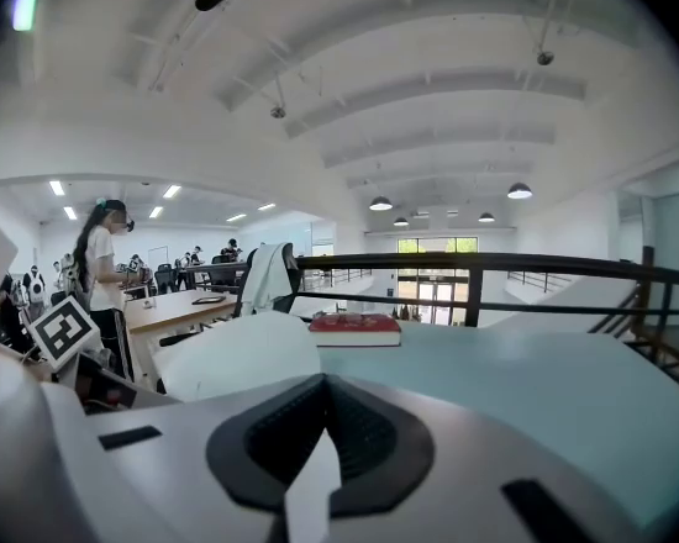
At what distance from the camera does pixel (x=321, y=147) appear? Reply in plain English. 4.15 metres, roughly.
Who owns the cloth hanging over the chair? I can't tell from the photo.
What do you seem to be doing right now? I seem to be holding something thin and white in my gripper over a table, though the exact task isn't clear.
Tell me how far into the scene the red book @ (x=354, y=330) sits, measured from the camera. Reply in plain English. It's about 0.52 metres away.
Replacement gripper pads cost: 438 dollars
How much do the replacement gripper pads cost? 438 dollars
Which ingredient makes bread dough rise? Yeast
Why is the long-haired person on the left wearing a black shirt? The long-haired person on the left is actually wearing a white shirt.
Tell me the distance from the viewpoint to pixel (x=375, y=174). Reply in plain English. Estimated at 5.15 metres.
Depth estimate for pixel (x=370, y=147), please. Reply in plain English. Maybe 4.14 metres.
